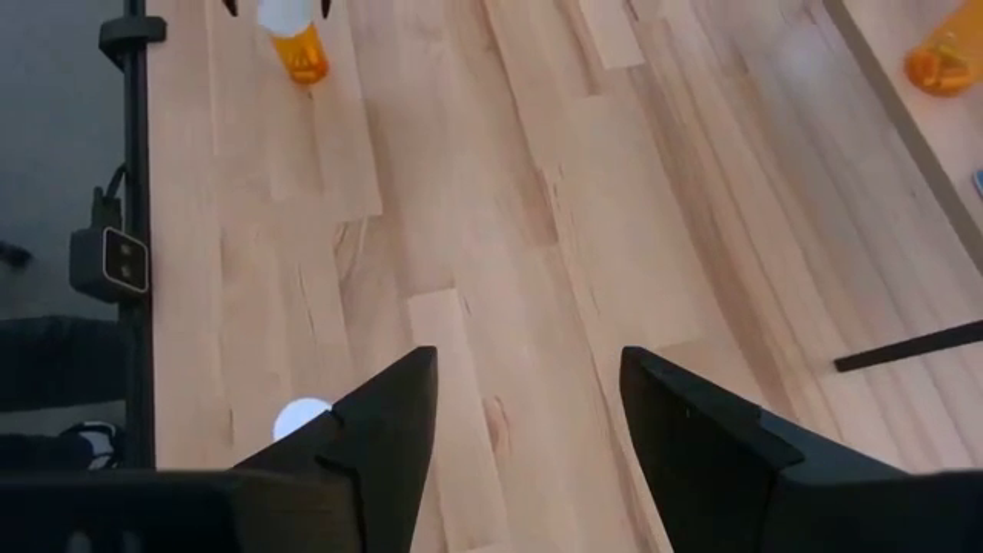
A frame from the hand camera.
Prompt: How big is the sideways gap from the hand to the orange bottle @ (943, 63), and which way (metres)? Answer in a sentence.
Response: The sideways correction needed to align the end effector with the orange bottle @ (943, 63) is 0.250 metres to the right.

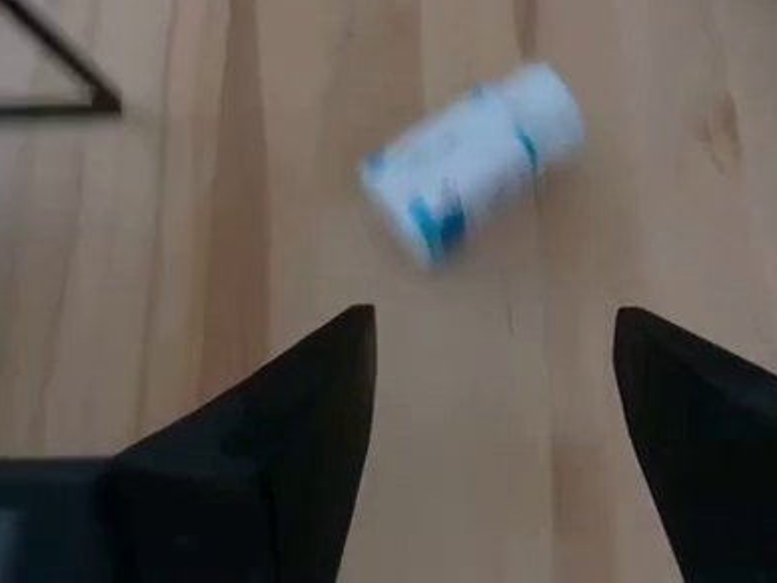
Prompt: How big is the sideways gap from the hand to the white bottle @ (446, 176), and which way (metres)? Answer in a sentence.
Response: The sideways correction needed to align the end effector with the white bottle @ (446, 176) is 0.011 metres to the left.

